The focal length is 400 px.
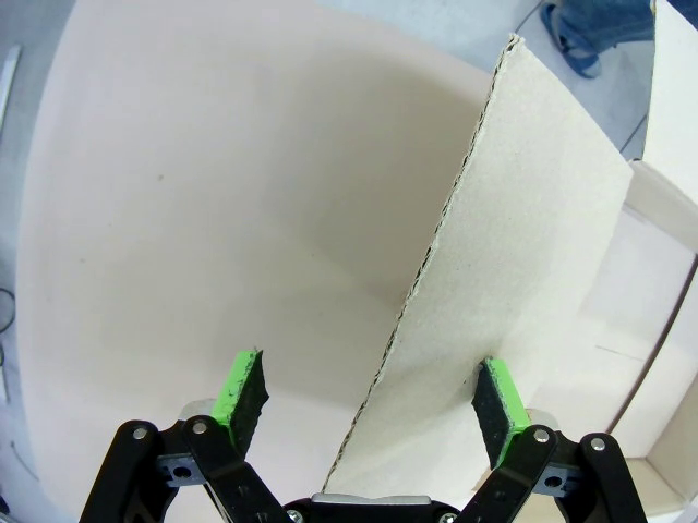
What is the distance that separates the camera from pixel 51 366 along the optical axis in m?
0.287

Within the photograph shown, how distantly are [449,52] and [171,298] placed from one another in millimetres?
267

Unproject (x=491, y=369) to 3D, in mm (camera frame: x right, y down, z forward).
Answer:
(50, 36, 129)

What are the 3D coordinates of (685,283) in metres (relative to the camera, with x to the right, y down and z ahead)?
(0.340, 0.016, 0.295)

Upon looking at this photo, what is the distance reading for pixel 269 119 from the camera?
0.243 metres

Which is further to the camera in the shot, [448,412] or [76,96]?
[76,96]

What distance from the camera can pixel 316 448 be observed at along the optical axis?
323 mm

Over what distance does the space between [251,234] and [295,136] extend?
73mm

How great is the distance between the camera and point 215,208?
25.9 centimetres

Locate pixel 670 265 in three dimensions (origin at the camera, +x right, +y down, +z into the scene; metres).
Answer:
(0.306, -0.002, 0.288)

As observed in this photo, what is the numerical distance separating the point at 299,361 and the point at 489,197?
224 mm

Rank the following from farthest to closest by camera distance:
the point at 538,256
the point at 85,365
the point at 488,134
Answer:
the point at 85,365 > the point at 538,256 > the point at 488,134

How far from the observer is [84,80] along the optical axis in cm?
22.2

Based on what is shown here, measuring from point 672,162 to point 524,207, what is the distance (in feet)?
0.439

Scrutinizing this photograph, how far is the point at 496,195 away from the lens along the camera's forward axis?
108mm

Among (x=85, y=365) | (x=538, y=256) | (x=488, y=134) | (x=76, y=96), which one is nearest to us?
(x=488, y=134)

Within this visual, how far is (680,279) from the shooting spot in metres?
0.293

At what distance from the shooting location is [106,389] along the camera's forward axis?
29.5cm

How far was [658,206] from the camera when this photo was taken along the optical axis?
216mm

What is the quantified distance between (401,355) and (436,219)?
0.169m

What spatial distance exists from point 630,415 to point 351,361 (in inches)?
12.87

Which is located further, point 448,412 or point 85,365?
point 85,365

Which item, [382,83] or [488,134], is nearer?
[488,134]
